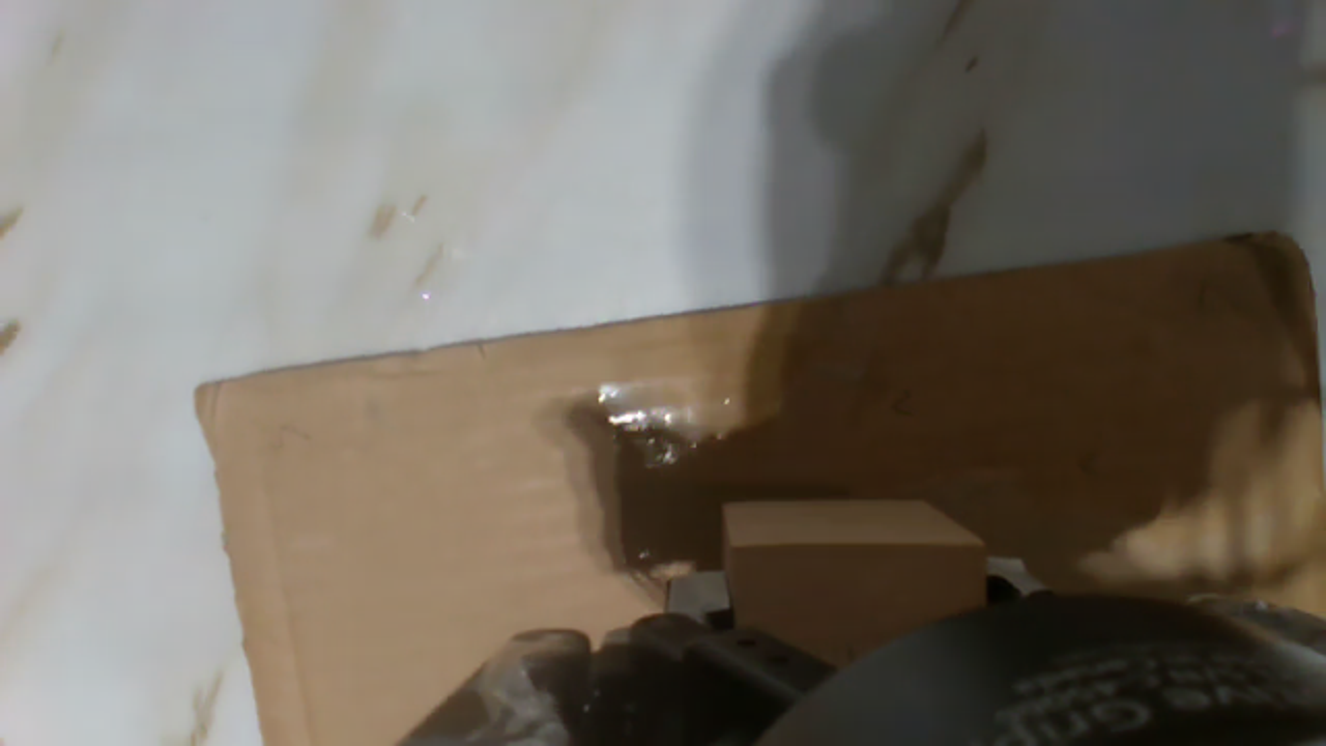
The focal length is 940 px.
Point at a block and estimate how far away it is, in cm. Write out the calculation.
Location: (850, 570)
Edges: (728, 583), (985, 583)
Apparent size = 985 - 728 = 257 px
Real size ≈ 4.4 cm
Distance from the camera = focal length * real size / apparent size = 940 * 4.4 / 257 = 16.1 cm
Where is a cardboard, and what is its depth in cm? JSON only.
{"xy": [415, 498], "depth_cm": 25.0}
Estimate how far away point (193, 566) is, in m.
0.253
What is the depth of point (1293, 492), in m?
0.249
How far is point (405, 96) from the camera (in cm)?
24.4
